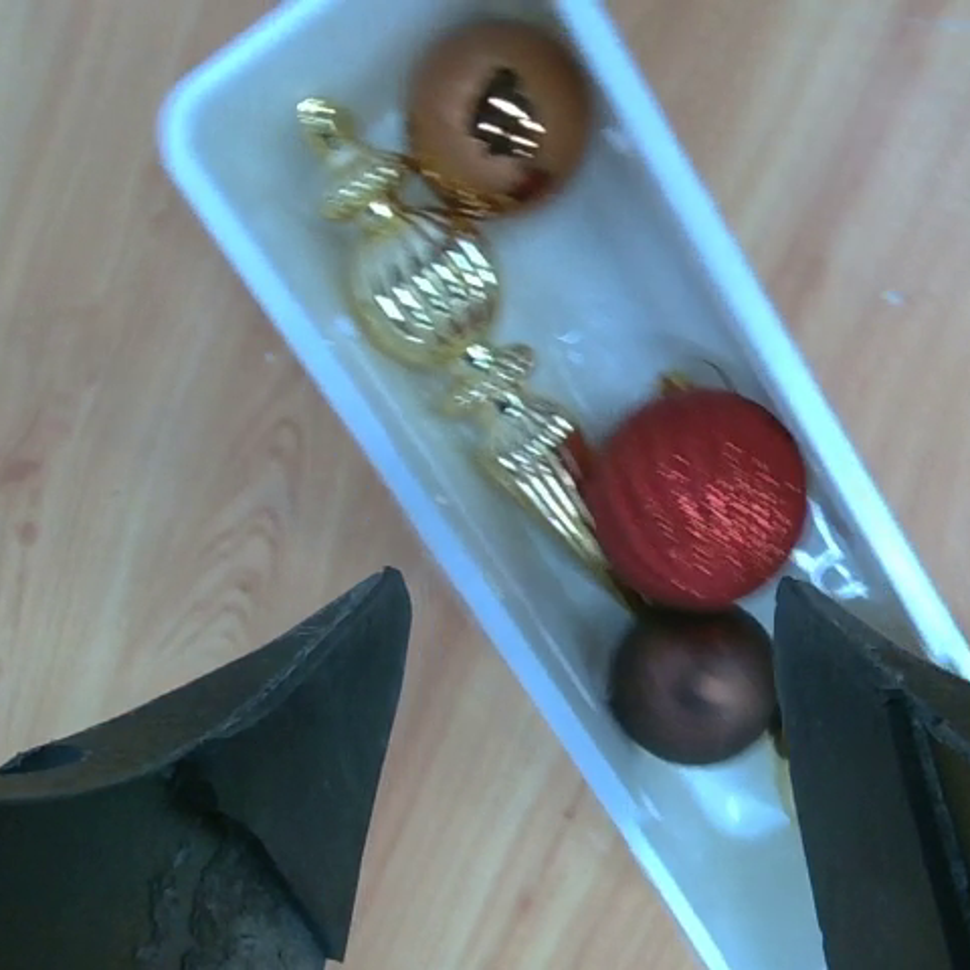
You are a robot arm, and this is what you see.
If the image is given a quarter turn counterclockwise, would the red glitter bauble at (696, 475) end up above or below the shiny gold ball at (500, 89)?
Above.
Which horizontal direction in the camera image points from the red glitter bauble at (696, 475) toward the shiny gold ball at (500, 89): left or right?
Left.
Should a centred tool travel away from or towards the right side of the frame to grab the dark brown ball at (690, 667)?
Towards.
